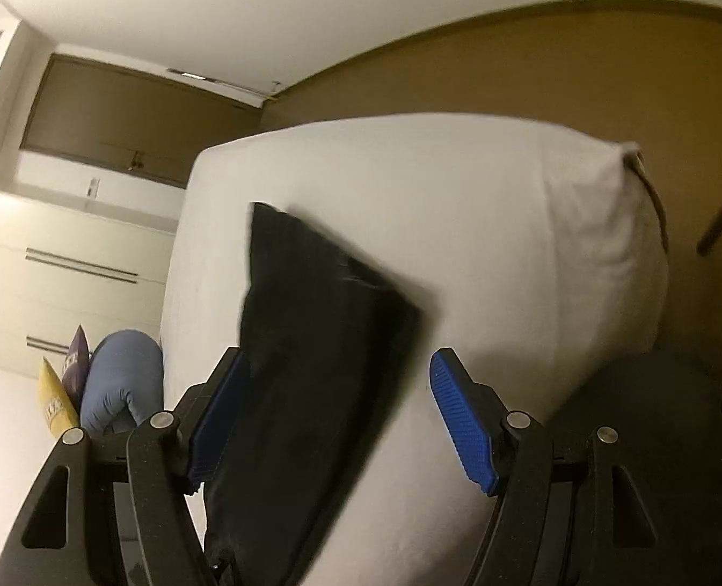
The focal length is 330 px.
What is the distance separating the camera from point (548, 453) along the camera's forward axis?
0.217 feet

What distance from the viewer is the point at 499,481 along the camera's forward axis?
0.06m

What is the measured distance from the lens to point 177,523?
43mm

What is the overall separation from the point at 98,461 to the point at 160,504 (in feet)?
0.09

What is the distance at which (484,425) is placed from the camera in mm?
79

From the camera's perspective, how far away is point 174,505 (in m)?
0.05

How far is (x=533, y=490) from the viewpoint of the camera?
0.184 feet

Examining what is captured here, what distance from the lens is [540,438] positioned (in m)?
0.07

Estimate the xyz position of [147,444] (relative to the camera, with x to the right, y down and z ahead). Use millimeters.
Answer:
(-49, 36, 61)

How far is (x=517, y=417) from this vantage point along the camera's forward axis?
3.14 inches

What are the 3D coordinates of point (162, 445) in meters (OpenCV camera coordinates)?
(-0.046, 0.036, 0.063)
